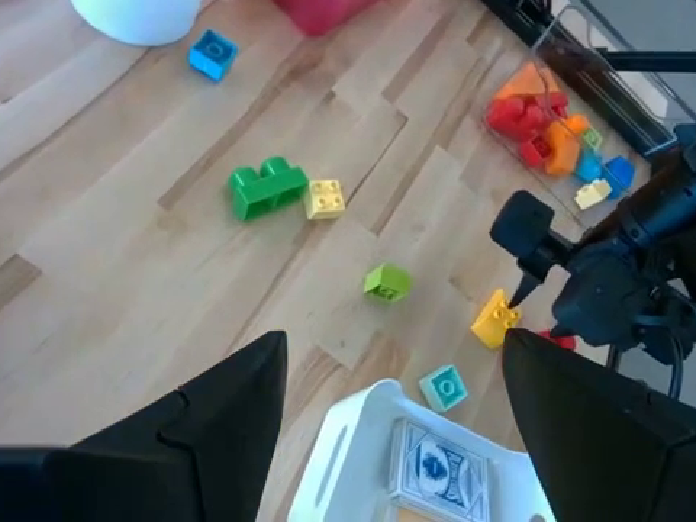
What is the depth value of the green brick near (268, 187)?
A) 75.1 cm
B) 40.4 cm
B
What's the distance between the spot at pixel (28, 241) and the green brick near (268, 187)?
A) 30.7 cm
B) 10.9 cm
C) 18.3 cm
C
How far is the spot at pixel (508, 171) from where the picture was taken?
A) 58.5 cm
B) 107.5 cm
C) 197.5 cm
A
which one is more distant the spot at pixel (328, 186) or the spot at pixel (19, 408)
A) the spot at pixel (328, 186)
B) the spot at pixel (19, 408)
A
